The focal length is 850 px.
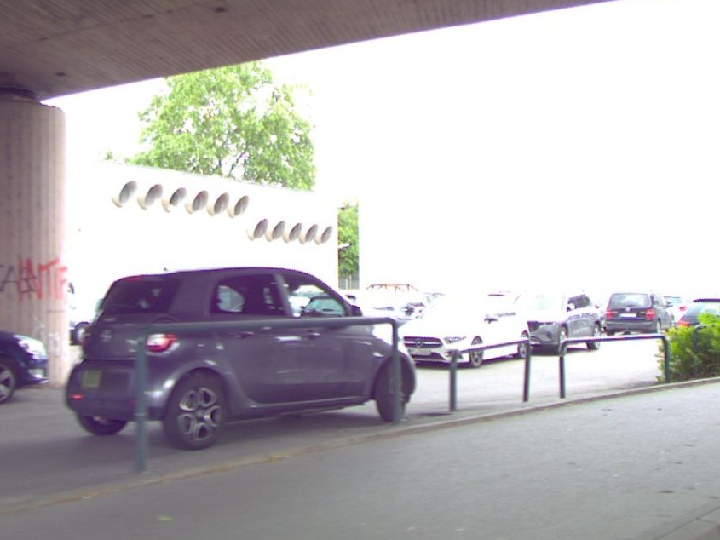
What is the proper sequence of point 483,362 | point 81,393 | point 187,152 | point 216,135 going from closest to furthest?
point 81,393 → point 483,362 → point 187,152 → point 216,135

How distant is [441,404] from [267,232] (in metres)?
33.4

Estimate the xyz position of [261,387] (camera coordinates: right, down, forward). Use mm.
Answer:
(-875, 983, 7298)

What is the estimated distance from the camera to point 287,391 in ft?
24.8

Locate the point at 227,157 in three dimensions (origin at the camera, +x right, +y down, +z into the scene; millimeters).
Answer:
(-9385, -7630, 58397)

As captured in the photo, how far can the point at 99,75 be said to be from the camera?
13.4 m

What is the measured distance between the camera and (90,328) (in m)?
7.44

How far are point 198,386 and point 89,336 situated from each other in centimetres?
137

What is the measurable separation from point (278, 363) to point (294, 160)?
53657mm

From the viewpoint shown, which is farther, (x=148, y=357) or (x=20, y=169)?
(x=20, y=169)

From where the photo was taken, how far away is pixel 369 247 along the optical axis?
7244 centimetres

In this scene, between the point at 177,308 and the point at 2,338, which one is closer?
the point at 177,308

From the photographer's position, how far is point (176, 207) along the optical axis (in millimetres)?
37192

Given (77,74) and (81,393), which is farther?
(77,74)

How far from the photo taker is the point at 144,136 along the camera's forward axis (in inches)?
2368

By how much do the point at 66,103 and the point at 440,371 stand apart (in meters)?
8.31

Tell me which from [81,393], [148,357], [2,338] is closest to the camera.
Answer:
[148,357]

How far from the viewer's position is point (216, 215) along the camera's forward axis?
3986 cm

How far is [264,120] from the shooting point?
192 ft

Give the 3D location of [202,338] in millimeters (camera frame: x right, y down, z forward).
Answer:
(-1321, 551, 6924)

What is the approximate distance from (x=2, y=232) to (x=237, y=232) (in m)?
28.7

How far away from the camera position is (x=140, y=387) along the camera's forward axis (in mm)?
6662

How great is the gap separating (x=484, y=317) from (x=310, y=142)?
142 ft
